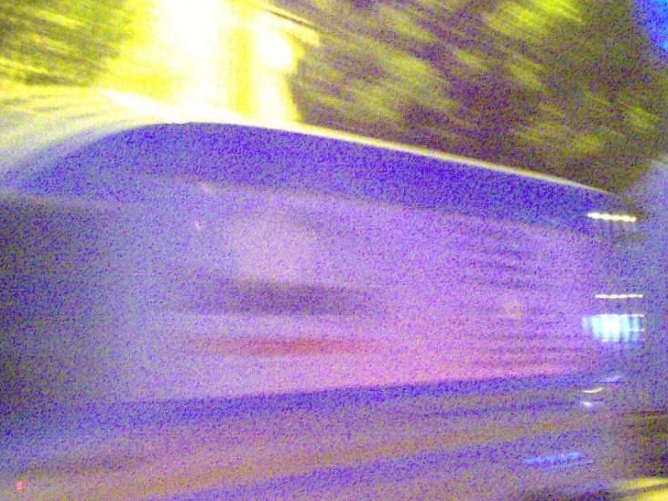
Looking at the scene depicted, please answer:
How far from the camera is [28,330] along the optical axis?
8.53ft

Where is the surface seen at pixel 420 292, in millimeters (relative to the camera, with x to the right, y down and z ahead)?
(355, 177, 4029)

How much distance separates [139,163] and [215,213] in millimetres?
356

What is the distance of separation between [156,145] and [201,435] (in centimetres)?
97

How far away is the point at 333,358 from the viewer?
3.61 metres

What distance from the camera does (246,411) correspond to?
10.6ft

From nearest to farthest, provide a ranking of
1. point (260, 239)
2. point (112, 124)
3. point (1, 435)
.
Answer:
point (1, 435)
point (112, 124)
point (260, 239)

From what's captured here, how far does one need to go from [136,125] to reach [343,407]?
1315 mm

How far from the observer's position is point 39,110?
280 centimetres

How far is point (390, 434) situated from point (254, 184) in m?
1.14

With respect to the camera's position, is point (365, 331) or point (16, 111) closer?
point (16, 111)

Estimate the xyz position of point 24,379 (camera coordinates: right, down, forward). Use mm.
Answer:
(-924, 366, 2608)

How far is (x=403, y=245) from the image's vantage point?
4006mm

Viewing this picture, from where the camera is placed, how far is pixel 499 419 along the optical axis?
4359 mm

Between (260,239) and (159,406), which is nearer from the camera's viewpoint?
(159,406)

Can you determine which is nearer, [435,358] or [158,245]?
[158,245]

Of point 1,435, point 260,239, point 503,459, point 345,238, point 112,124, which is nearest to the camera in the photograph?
point 1,435

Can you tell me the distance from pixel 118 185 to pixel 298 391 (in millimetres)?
1025

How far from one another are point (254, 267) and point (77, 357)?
2.74 feet

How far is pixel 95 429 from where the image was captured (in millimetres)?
2759

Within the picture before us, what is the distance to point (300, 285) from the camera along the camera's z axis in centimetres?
351

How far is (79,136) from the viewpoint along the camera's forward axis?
2.88 m

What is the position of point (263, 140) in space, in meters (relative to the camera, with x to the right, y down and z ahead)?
(-0.27, -0.39, 3.44)
